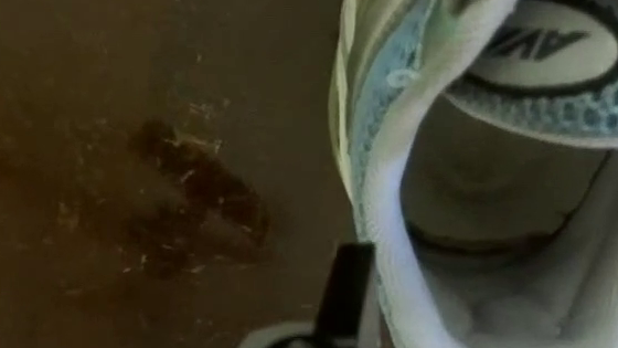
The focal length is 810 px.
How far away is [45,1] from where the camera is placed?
25.5cm

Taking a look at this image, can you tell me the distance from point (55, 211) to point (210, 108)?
0.230 ft

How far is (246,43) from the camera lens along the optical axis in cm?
25.7

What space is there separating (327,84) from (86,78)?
0.07 meters

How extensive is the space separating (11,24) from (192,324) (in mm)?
129

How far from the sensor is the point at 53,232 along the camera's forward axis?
1.000 ft

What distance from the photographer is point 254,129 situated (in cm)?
27.4

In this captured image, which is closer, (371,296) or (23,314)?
(371,296)

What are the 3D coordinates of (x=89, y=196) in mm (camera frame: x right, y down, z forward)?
(-73, 7, 294)

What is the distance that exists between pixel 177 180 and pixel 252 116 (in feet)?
0.12

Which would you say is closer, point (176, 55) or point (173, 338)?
point (176, 55)

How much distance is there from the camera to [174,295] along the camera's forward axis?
0.32 m

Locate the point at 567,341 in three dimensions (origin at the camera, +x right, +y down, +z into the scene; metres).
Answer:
(0.061, 0.040, 0.184)

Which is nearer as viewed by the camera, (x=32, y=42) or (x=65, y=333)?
(x=32, y=42)

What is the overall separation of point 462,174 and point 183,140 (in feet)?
0.33

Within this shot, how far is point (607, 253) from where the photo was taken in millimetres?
185

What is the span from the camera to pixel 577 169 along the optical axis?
0.21 m

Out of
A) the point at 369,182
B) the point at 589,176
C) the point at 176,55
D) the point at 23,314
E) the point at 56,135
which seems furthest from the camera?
the point at 23,314

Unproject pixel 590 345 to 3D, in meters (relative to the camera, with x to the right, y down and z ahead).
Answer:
(0.065, 0.040, 0.181)

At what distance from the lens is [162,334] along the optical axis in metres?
0.33

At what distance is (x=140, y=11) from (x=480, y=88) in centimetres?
13.9

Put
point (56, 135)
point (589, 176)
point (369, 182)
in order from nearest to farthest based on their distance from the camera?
1. point (369, 182)
2. point (589, 176)
3. point (56, 135)

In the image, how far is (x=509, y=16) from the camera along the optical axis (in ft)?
0.47
